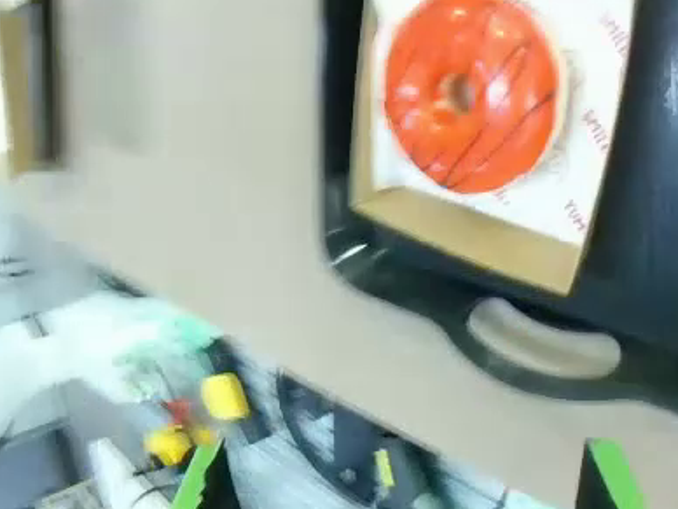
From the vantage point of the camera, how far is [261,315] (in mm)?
504

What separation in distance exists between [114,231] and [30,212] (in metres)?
0.313

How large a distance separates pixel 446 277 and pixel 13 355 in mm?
753

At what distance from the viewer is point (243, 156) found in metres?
0.467

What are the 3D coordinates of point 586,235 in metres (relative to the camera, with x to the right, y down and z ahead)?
(0.111, -0.009, 0.270)

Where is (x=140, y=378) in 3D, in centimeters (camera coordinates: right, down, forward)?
(-31.6, 19.3, 95.7)

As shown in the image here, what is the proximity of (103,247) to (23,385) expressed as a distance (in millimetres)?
319

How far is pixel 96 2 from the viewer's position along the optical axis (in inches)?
22.94

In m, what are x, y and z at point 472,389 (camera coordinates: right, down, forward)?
(0.079, 0.080, 0.366)

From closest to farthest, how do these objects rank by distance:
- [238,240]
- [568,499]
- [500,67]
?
[500,67] < [568,499] < [238,240]

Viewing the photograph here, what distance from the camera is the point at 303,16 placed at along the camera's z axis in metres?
0.386

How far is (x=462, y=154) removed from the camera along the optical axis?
0.282 m

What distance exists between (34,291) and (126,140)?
12.653 ft

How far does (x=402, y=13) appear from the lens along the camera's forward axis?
0.286m

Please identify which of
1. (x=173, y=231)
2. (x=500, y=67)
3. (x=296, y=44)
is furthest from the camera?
(x=173, y=231)

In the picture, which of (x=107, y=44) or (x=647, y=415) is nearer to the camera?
(x=647, y=415)

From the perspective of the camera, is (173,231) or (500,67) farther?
(173,231)

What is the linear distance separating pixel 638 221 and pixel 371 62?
15.6 centimetres

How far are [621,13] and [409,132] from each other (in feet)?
0.375

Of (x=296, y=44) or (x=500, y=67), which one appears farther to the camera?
(x=296, y=44)

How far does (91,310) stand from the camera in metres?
0.940

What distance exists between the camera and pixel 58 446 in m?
4.545

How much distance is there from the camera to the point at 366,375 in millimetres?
433
